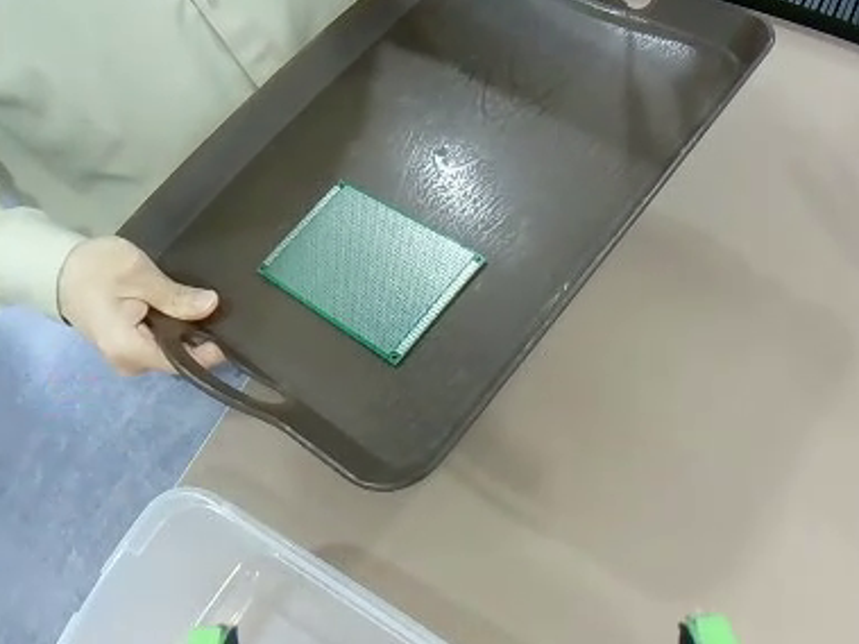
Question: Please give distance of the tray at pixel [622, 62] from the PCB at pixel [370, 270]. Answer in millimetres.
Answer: Around 213 mm, point to point.

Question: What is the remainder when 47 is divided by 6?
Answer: The remainder is 5, because 6 times 7 is 42 and 47 minus 42 is 5.

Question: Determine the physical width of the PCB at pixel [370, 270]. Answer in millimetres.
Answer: My estimate is 78 mm.

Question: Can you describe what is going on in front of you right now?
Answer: A person in light-coloured clothing is holding a dark brown tray by its handle over a beige surface, with a perforated circuit board lying on it. A clear plastic container sits at the lower left, and a blue-grey floor shows on the left.

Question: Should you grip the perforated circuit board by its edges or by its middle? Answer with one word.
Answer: Edges

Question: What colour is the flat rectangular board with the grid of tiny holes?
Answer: Green

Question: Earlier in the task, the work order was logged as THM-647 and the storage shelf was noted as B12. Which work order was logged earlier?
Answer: THM-647

